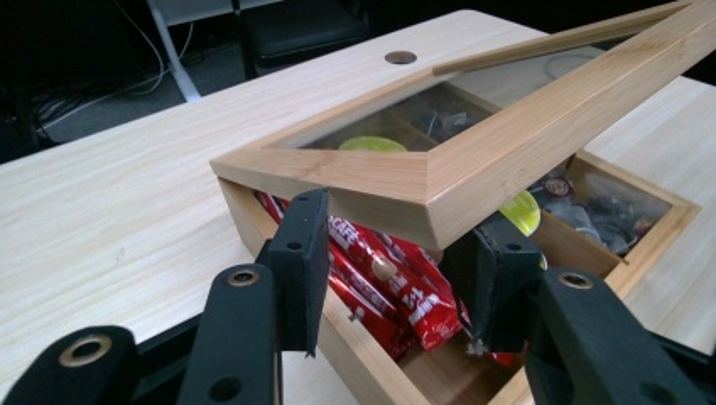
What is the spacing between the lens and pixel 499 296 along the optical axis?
0.07 m

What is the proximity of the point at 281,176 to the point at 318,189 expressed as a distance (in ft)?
0.20

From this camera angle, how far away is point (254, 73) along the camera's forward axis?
3.989 ft

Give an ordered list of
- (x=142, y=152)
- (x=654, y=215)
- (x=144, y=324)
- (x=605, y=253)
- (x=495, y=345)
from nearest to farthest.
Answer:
(x=495, y=345), (x=605, y=253), (x=654, y=215), (x=144, y=324), (x=142, y=152)

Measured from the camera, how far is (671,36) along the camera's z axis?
15.3cm

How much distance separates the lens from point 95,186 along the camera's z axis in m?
0.37

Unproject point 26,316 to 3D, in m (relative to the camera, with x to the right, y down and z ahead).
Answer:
(-0.247, 0.085, 0.270)

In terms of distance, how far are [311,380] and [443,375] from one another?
0.08 meters

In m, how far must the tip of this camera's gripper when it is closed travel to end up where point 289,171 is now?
0.06

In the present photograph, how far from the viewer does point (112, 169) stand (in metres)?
0.39

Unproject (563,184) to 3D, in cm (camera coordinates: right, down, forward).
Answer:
(15.0, -1.3, 26.6)

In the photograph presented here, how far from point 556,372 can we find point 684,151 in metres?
0.45

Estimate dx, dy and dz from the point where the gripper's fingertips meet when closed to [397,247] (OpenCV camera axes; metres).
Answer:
(0.014, 0.019, 0.108)

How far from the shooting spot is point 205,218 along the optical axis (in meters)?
0.34

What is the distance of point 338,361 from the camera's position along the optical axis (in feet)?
0.71

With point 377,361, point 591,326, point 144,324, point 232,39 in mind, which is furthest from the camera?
point 232,39

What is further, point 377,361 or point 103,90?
point 103,90

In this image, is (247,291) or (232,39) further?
(232,39)

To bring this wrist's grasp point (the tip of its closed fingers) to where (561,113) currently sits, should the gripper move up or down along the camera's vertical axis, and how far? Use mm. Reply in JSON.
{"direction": "up", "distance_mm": 31}

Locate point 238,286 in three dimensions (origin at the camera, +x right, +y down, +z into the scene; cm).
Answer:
(-2.2, 1.5, 6.7)

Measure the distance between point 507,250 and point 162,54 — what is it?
223.8 cm

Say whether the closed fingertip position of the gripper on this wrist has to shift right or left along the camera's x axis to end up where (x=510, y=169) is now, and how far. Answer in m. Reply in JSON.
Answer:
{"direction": "right", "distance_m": 0.026}

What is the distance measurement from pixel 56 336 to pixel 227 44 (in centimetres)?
230.9

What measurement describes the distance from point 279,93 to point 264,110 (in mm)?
46

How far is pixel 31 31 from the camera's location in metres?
1.46

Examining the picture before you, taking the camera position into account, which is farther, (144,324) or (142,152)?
(142,152)

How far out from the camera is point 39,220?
1.122 ft
